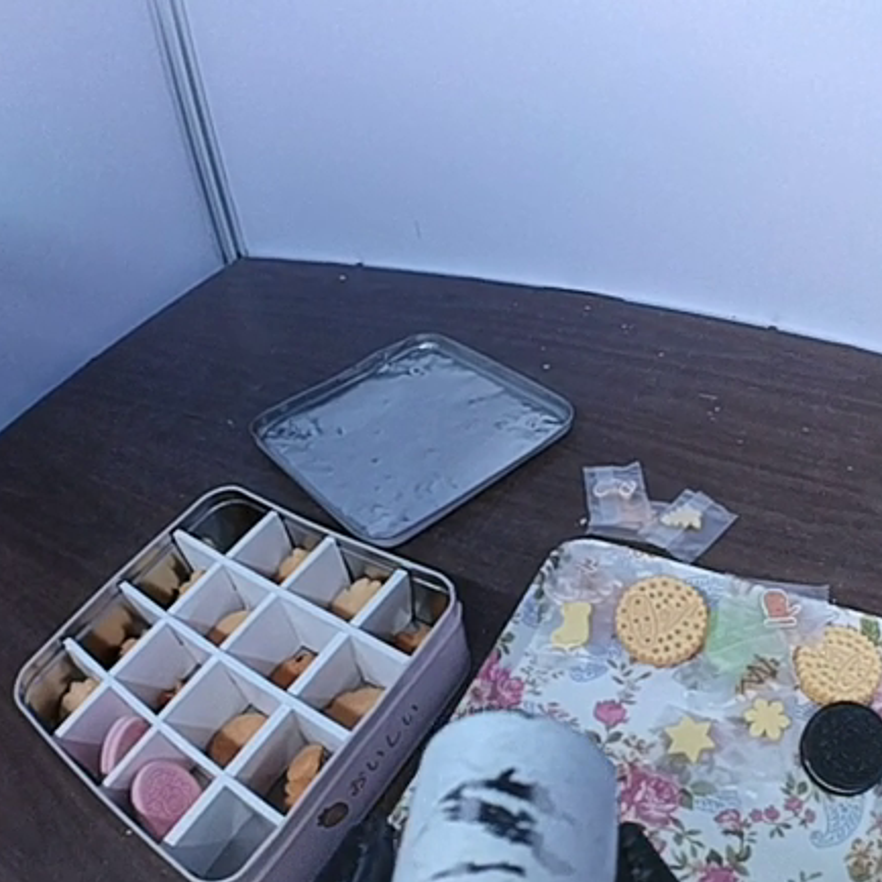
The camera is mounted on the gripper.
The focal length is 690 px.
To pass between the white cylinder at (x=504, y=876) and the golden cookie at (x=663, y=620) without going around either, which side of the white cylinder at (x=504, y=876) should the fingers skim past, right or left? Right.
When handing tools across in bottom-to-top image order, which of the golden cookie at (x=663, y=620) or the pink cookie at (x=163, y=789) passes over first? The pink cookie.
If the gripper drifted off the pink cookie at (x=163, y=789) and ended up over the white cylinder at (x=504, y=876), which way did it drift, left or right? Right.
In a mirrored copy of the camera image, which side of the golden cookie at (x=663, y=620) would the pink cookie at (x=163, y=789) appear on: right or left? Right.
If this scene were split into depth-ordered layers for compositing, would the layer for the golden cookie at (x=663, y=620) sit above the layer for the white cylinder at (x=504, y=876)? No.
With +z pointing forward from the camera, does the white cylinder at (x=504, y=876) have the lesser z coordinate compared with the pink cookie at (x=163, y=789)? Yes.
